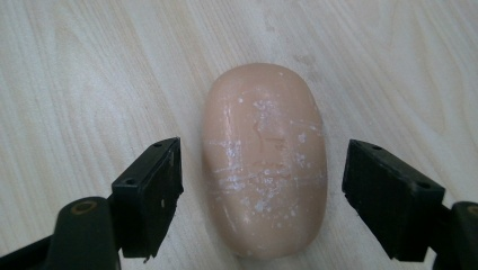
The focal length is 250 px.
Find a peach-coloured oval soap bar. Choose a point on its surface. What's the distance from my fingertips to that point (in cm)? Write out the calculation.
Where the fingertips would meet: pixel (257, 149), depth ≈ 11.2 cm
Peach-coloured oval soap bar: pixel (264, 163), depth ≈ 10.7 cm
Forward = object depth − fingertip depth = 10.7 − 11.2 = -0.5 cm
Right of the fingertips ≈ 0.2 cm
Down from the fingertips ≈ 0.6 cm
Total distance = √(forward² + right² + down²) = √((-0.5)² + 0.2² + 0.6²) = 0.8 cm
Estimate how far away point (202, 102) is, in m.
0.136
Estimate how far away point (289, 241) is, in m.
0.107
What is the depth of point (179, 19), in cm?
14.1
